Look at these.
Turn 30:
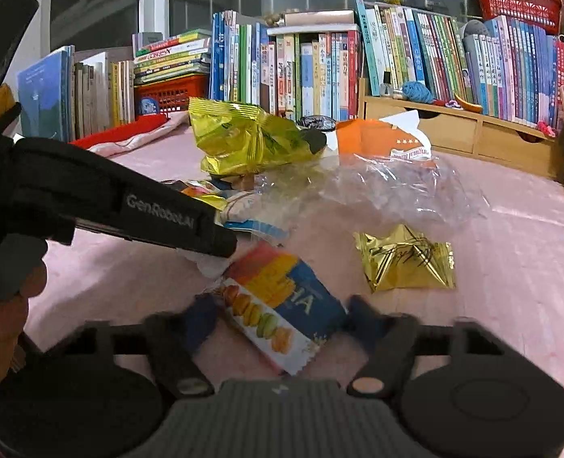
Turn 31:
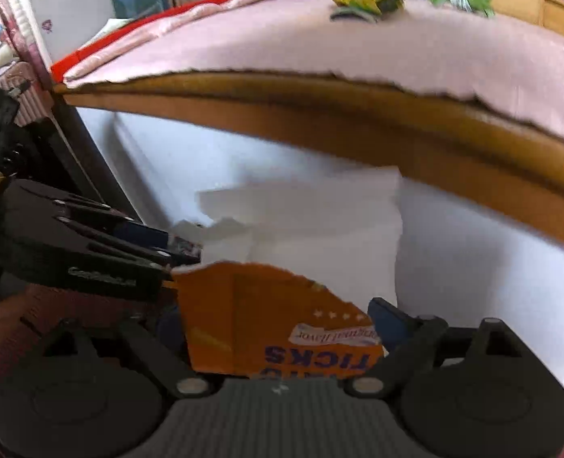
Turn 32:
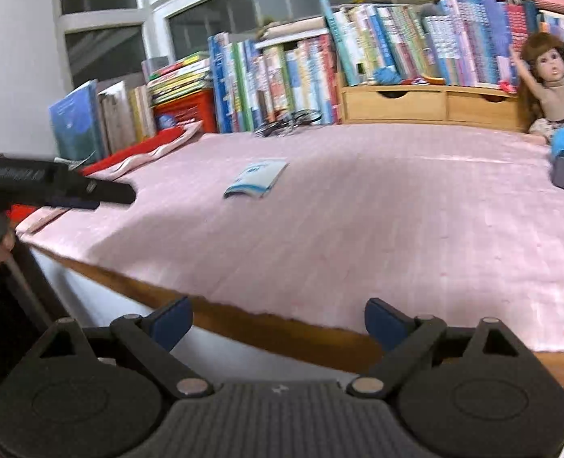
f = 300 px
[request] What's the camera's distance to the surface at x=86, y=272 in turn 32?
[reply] That's 30.7 centimetres.
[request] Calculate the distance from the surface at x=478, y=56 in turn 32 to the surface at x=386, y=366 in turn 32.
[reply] Somewhere around 74.2 centimetres.
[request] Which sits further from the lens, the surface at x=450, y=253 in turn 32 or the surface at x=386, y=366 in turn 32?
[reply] Farther: the surface at x=450, y=253 in turn 32
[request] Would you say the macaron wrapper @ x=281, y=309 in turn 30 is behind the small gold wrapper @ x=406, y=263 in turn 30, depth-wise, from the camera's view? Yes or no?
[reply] No
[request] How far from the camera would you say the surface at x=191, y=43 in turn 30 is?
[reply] The depth is 60.9 centimetres.
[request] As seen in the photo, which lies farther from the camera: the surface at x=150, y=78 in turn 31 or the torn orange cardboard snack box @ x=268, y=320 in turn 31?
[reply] The surface at x=150, y=78 in turn 31 is more distant.
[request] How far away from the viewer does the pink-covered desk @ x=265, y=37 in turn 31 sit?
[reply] The depth is 23.0 centimetres.
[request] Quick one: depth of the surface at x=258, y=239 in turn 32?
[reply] It's about 26.7 centimetres away.
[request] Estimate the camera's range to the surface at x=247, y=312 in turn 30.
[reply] 12.7 centimetres.
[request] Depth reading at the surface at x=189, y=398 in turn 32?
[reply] It's about 5.2 centimetres away.
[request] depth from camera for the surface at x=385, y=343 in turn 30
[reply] It's roughly 7.3 centimetres from the lens.
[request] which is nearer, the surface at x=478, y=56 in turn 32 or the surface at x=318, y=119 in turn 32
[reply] It looks like the surface at x=478, y=56 in turn 32 is nearer.
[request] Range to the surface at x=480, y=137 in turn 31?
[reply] Close to 11.5 centimetres.
